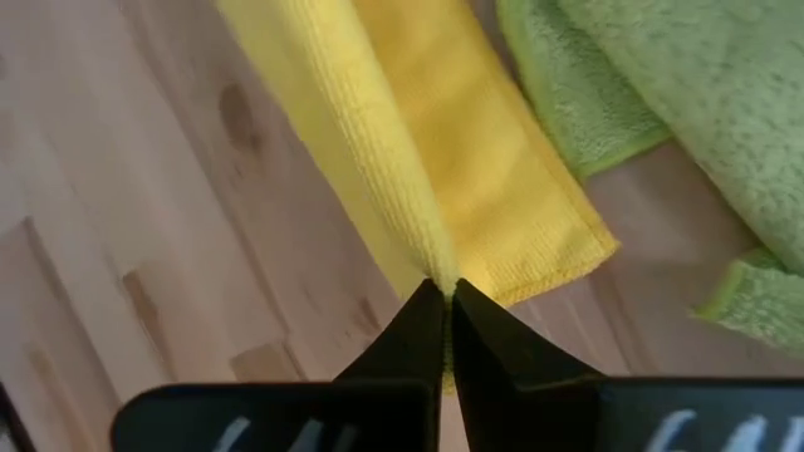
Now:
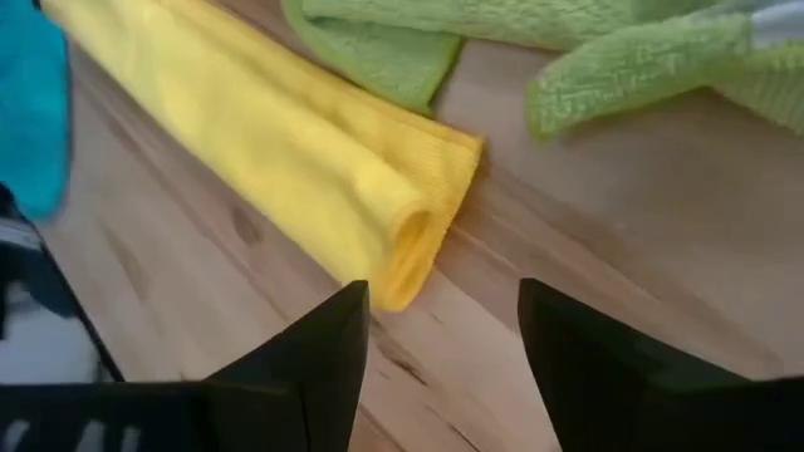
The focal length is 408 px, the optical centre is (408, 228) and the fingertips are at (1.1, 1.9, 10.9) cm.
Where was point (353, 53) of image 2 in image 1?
[546, 54]
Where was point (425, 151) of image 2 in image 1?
[558, 220]
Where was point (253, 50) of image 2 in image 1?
out of view
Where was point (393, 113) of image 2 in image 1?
[551, 162]
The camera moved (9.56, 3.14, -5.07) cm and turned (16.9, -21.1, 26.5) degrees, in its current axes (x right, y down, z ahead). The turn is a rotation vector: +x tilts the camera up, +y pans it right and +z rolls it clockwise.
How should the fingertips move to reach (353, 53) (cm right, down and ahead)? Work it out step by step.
Same point in image 1: (546, 54)
Lens distortion: small
Without the rotation = (546, 54) rotated by (-16.9, 21.1, -26.5) degrees = (635, 84)
Shift in x = 635 - 353 = 282 px
Pixels from centre = 635 - 408 = 227 px
Depth = (focal length * move right - pixels from centre * move ahead) / shift = (408 * 9.56 - 227 * (-5.07)) / 282 = (3900.48 - (-1150.89)) / 282 = 5051.37 / 282 = 17.9 cm
Right of the camera = (x - centre x) * depth / focal length = (353 - 408) * 17.9 / 408 = -2.4 cm
Down from the camera = (y - centre y) * depth / focal length = (53 - 228) * 17.9 / 408 = -7.7 cm
From the fingertips = (right, down, depth) - fingertips = (-2.4, -7.7, 17.9) - (1.1, 1.9, 10.9) = (-3.5, -9.6, 7.0) cm
Between the fingers? no
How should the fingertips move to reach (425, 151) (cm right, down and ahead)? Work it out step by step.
Same point in image 1: (558, 220)
Lens distortion: small
Without the rotation = (558, 220) rotated by (-16.9, 21.1, -26.5) degrees = (769, 227)
Shift in x = 769 - 425 = 344 px
Pixels from centre = 769 - 408 = 361 px
Depth = (focal length * move right - pixels from centre * move ahead) / shift = (408 * 9.56 - 361 * (-5.07)) / 344 = (3900.48 - (-1830.27)) / 344 = 5730.75 / 344 = 16.7 cm
Right of the camera = (x - centre x) * depth / focal length = (425 - 408) * 16.7 / 408 = 0.7 cm
Down from the camera = (y - centre y) * depth / focal length = (151 - 228) * 16.7 / 408 = -3.2 cm
From the fingertips = (right, down, depth) - fingertips = (0.7, -3.2, 16.7) - (1.1, 1.9, 10.9) = (-0.4, -5.1, 5.8) cm
Between the fingers? no
